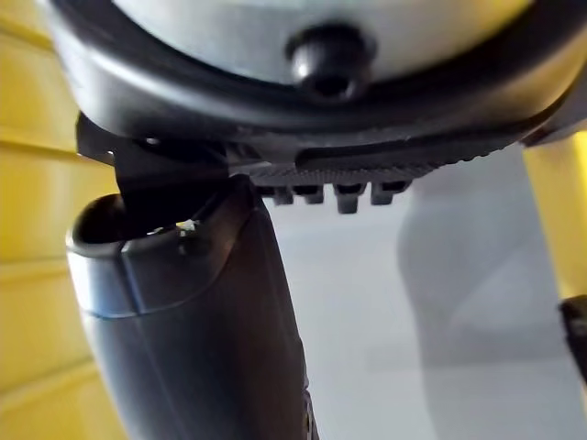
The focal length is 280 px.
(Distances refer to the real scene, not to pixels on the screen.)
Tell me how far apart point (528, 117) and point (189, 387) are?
4.68 inches

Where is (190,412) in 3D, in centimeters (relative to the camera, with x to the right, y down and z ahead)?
(-2.8, 4.9, 7.3)

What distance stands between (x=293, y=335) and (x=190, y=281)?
0.135ft

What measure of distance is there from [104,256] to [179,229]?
18 millimetres

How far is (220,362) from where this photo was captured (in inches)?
2.75

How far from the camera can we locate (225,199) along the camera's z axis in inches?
2.78

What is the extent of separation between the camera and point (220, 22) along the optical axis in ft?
0.15

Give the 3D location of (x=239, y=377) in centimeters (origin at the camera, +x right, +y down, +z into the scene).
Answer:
(-1.5, 4.0, 7.2)

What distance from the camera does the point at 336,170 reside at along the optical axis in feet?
0.28

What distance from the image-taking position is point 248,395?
74 millimetres

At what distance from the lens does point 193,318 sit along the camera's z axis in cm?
6.7

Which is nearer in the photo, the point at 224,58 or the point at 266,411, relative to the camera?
the point at 224,58

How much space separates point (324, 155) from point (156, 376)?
7.4cm

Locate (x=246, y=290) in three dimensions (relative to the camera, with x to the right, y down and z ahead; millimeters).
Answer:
(-14, 18, 74)

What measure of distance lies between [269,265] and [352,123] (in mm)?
44

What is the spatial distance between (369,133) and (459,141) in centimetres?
3.4

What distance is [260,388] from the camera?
0.08 meters

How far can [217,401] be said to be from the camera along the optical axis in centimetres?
7.2

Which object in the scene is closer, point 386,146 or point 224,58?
point 224,58

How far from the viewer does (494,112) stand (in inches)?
2.67
